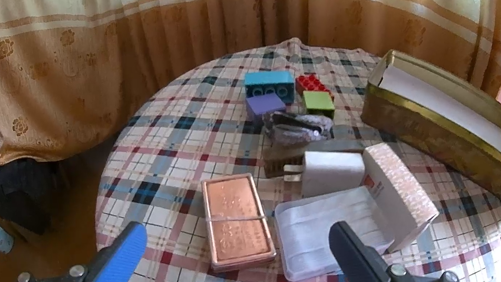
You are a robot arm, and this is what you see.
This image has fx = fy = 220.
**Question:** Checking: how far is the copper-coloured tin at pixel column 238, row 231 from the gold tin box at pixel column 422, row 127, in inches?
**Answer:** approximately 8.7 inches

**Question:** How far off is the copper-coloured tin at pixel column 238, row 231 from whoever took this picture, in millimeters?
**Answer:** approximately 145 millimeters

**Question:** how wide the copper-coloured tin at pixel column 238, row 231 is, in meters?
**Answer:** approximately 0.041 meters

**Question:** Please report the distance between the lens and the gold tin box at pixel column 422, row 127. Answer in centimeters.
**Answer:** approximately 17.6 centimeters

